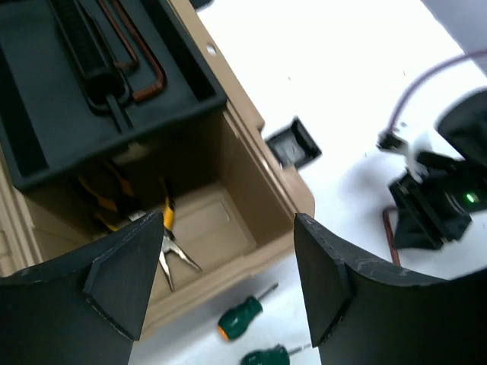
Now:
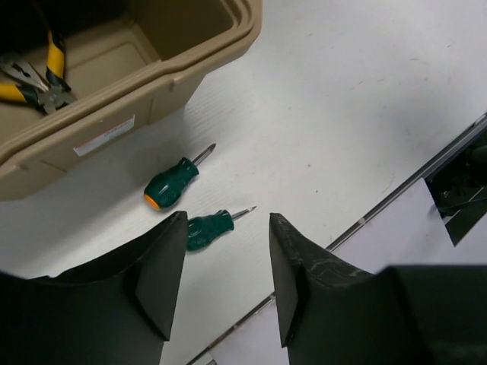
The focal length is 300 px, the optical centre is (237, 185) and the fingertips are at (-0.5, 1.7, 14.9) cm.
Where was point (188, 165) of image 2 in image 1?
[254, 302]
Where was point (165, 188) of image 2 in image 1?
[235, 322]
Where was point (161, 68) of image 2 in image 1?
[243, 267]
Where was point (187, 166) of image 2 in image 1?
[253, 304]
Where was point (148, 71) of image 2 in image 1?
[234, 267]
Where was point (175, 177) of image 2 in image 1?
[243, 313]
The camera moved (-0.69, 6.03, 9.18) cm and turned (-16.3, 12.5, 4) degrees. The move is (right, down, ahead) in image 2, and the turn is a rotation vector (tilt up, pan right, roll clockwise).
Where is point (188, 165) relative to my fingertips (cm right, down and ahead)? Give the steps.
Same point in image 1: (254, 302)
Lens distortion: small
Corrected for the turn = (254, 302) rotated by (16.3, -12.5, -4) degrees = (194, 213)
Parallax in y = 213 - 165 = 48 px
Pixels from centre = 213 - 185 = 28 px
Depth = (focal length * move down - pixels from centre * move ahead) / parallax = (300 * 6.03 - 28 * 9.18) / 48 = (1809 - 257.04) / 48 = 1551.96 / 48 = 32.3 cm
Right of the camera = (x - centre x) * depth / focal length = (188 - 237) * 32.3 / 300 = -5.3 cm
Down from the camera = (y - centre y) * depth / focal length = (165 - 185) * 32.3 / 300 = -2.2 cm
Offset = (right, down, depth) - fingertips = (-5.3, -2.2, 32.3) - (-0.5, 1.7, 14.9) = (-4.8, -3.9, 17.4) cm
Between the fingers? no
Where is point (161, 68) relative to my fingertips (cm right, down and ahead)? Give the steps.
Same point in image 1: (243, 267)
Lens distortion: small
Corrected for the turn = (243, 267) rotated by (16.3, -12.5, -4) degrees = (180, 182)
Parallax in y = 182 - 68 = 114 px
Pixels from centre = 182 - 185 = -3 px
Depth = (focal length * move down - pixels from centre * move ahead) / parallax = (300 * 6.03 - (-3) * 9.18) / 114 = (1809 - (-27.54)) / 114 = 1836.54 / 114 = 16.1 cm
Right of the camera = (x - centre x) * depth / focal length = (161 - 237) * 16.1 / 300 = -4.1 cm
Down from the camera = (y - centre y) * depth / focal length = (68 - 185) * 16.1 / 300 = -6.3 cm
Offset = (right, down, depth) - fingertips = (-4.1, -6.3, 16.1) - (-0.5, 1.7, 14.9) = (-3.6, -8.0, 1.2) cm
Between the fingers? no
